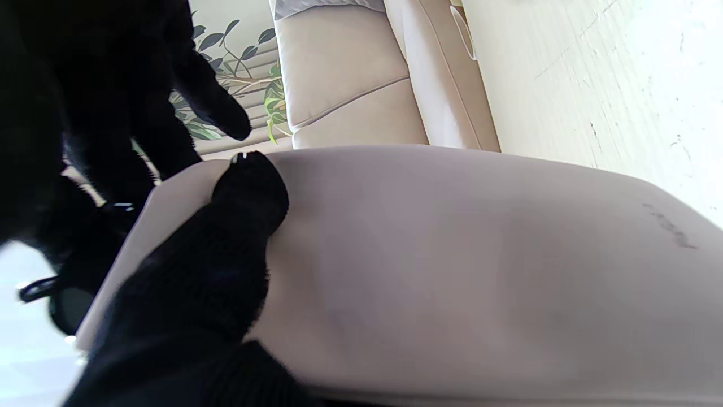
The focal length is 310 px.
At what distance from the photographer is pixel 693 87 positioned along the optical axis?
0.19 meters

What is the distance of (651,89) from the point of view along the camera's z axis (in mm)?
218

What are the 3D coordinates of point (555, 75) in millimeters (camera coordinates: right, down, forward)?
(223, -142, 325)

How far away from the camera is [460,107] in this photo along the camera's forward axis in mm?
474

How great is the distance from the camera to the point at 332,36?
0.52 meters

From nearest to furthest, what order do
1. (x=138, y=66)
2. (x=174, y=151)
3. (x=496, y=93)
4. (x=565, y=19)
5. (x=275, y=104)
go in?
1. (x=138, y=66)
2. (x=174, y=151)
3. (x=565, y=19)
4. (x=496, y=93)
5. (x=275, y=104)

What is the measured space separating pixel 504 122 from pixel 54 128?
1.581ft

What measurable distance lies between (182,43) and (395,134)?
37.6 cm

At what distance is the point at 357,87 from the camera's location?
1.632 ft

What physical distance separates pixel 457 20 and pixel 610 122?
354 millimetres

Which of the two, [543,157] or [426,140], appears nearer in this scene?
[543,157]

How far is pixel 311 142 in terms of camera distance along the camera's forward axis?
0.49m

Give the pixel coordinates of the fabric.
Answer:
(451, 255)

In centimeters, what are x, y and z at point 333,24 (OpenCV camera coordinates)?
(-2.2, -32.1, 53.2)

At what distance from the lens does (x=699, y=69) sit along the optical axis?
18.4 centimetres

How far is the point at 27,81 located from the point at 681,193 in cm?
33.7

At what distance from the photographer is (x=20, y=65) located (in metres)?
0.08

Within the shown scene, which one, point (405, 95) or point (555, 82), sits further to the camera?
point (405, 95)
